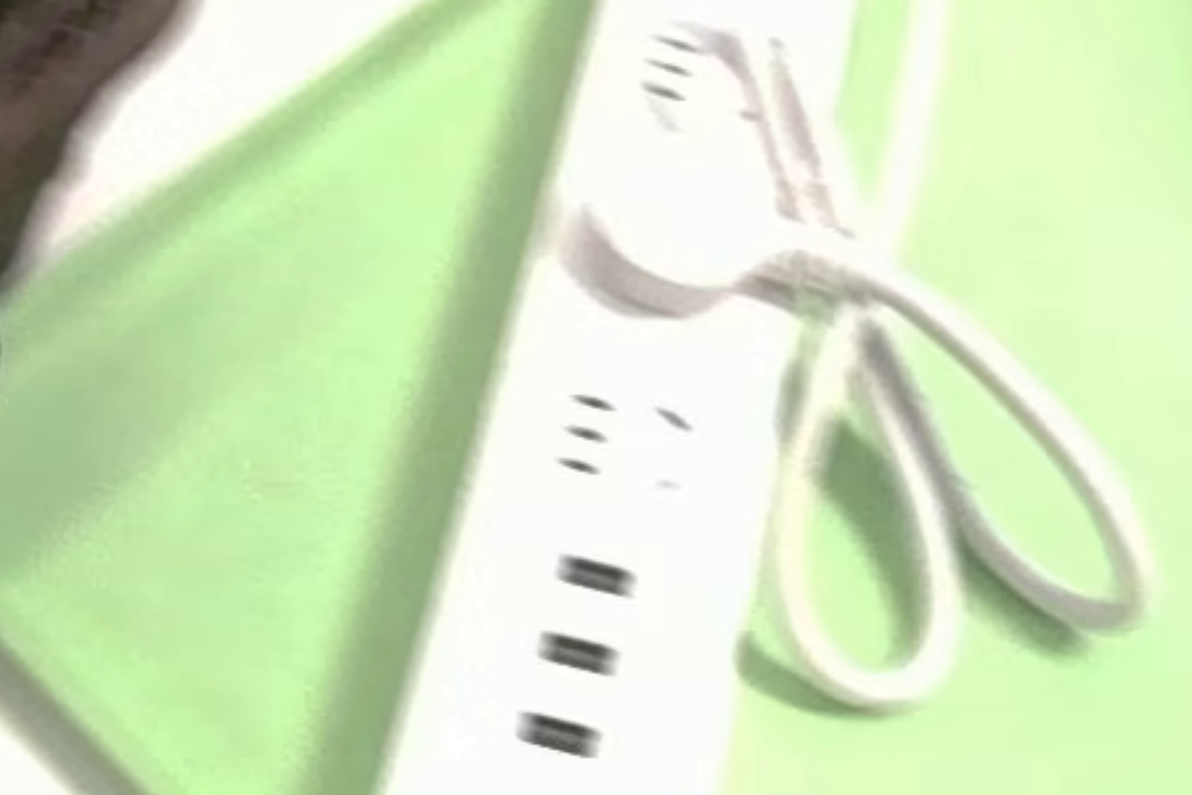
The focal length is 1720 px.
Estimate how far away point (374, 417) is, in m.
0.33
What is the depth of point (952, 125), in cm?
37.6
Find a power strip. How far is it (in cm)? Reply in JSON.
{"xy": [560, 743], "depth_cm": 27.0}
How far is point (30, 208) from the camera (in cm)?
30.3
